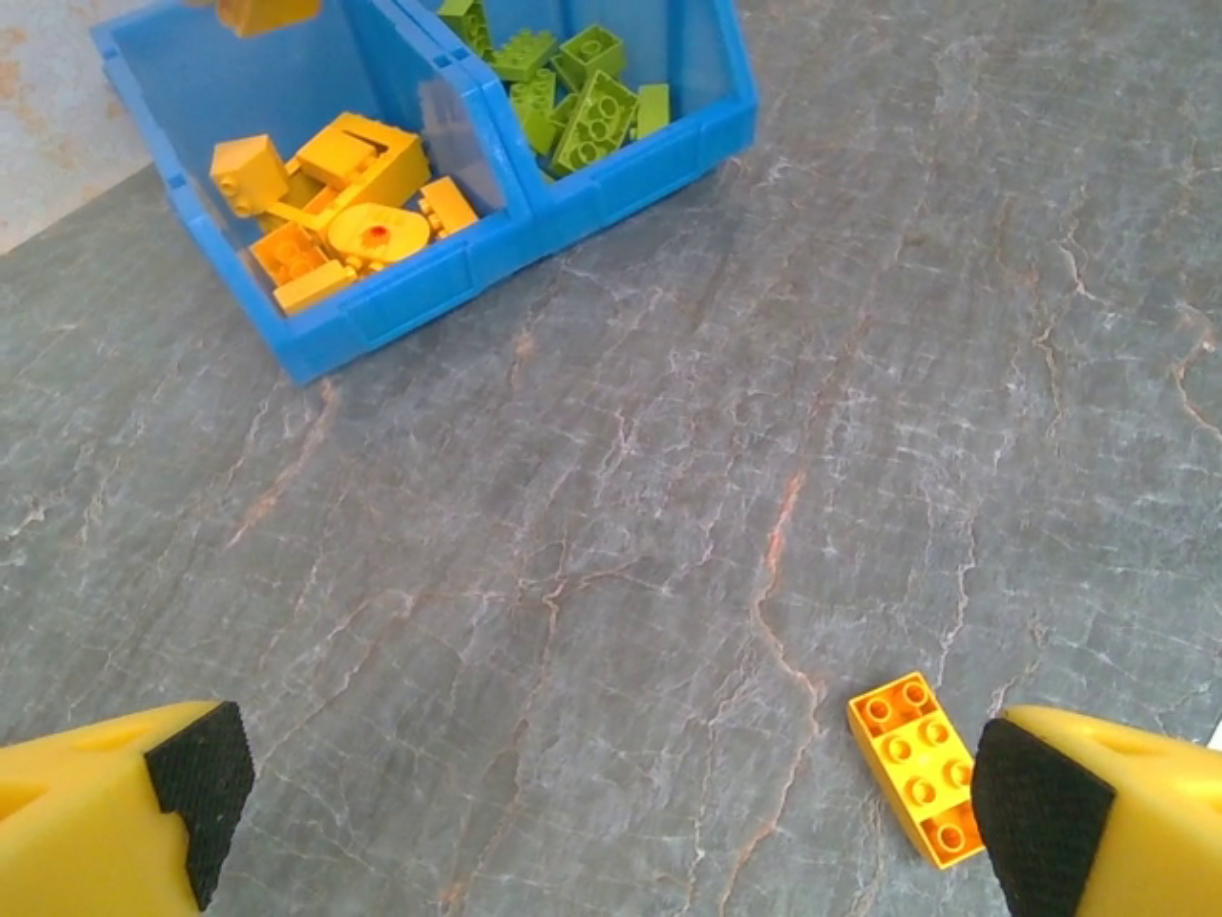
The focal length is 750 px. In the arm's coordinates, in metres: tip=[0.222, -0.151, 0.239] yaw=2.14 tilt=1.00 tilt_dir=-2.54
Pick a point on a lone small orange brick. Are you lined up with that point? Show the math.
Lone small orange brick: pixel (923, 768)
Where the gripper would land if lowered vertically: (651, 862)
Gap right in the image ≈ 0.104 m
Gap up in the image ≈ 0.029 m
Image right, in the arm's axes = (cos(yaw), sin(yaw)) = (cos(2.14), sin(2.14)) = (-0.539, 0.842)
Image up, in the arm's axes = (-sin(yaw), cos(yaw)) = (-0.842, -0.539)
Move = gap right × image right + gap up × image up = 0.104 × (-0.539, 0.842) + 0.029 × (-0.842, -0.539) = (-0.080, 0.072) m
Goal = tip + move = (0.222, -0.151) + (-0.080, 0.072) = (0.142, -0.079) m
Distance to move = √((-0.080)² + 0.072²) = 0.108 m
Lined up (within 0.02 m)? 0.108 ≥ 0.02, so no
